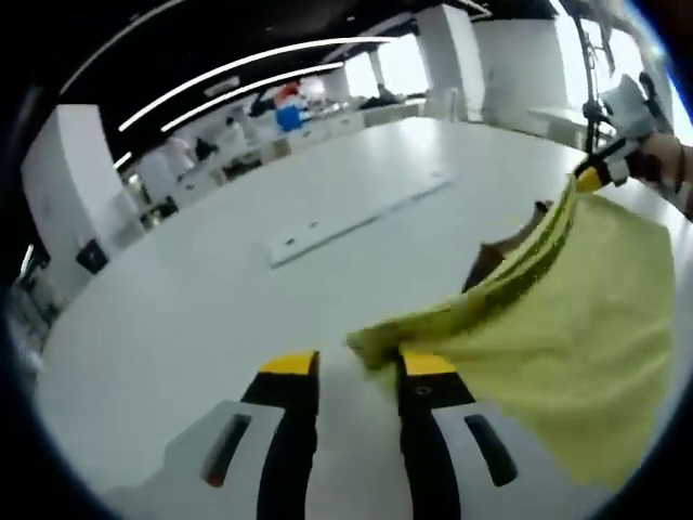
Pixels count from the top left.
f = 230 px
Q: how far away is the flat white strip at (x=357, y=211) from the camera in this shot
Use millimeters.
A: 269
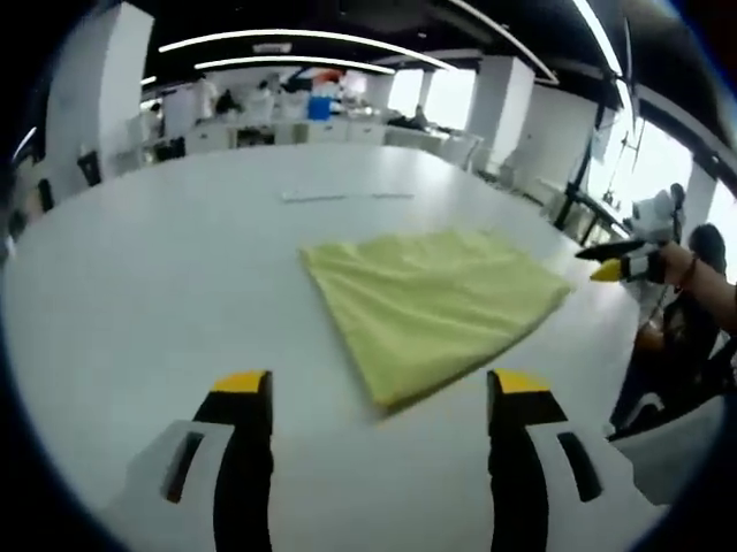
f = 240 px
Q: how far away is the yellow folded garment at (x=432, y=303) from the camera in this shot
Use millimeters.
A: 265
